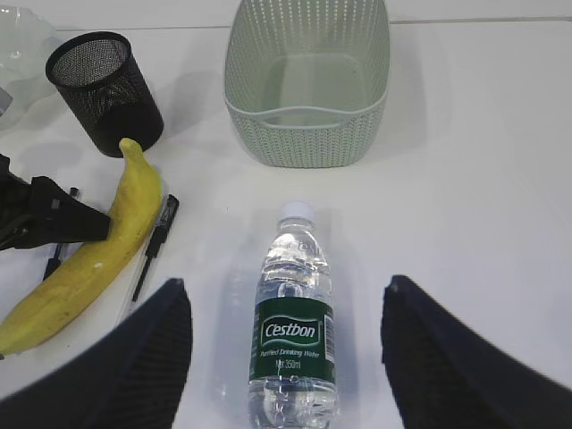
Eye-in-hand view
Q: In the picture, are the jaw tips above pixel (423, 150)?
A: no
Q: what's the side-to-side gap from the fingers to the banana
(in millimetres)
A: 165 to the left
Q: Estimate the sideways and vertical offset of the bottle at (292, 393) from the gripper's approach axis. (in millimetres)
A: 7 to the right and 158 down
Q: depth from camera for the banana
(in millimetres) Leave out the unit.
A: 373
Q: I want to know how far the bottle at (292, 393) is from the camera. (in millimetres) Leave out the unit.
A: 283
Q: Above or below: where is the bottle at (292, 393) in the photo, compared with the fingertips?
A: below
